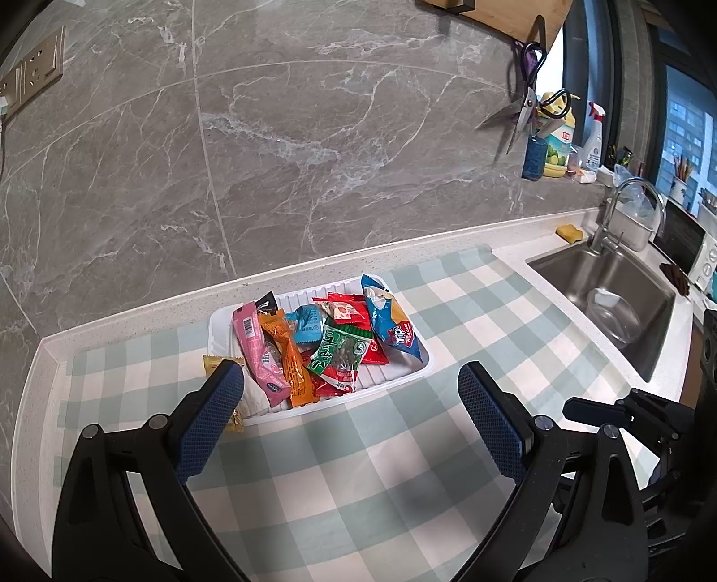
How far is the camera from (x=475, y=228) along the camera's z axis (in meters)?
0.624

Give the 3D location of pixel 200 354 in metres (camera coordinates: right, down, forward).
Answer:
(-0.243, 0.108, 0.392)

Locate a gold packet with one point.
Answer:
[215, 365]

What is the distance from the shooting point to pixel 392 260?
0.548 metres

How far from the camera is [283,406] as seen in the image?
321 mm

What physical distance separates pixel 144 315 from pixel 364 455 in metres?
0.400

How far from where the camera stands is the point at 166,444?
0.057m

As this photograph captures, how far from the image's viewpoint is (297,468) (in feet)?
0.852

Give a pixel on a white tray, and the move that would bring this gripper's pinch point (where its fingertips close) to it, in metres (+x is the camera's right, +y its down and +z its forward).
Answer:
(395, 378), offset (0.061, 0.093, 0.242)

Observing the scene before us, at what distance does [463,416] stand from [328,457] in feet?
0.555

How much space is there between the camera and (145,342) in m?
0.381

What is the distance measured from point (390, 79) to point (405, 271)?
370 millimetres

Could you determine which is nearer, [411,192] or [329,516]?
[329,516]

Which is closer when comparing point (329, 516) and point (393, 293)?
point (329, 516)

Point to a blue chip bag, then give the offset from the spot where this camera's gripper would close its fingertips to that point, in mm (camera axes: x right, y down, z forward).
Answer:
(390, 323), offset (53, 13, 243)

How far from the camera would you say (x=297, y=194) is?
1.322ft

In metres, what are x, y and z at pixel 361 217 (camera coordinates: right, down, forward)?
(0.017, -0.124, 0.478)

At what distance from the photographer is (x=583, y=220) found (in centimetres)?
89.4

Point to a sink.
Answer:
(628, 296)

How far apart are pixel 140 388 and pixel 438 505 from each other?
44.5 cm

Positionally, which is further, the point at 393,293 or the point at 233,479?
the point at 393,293
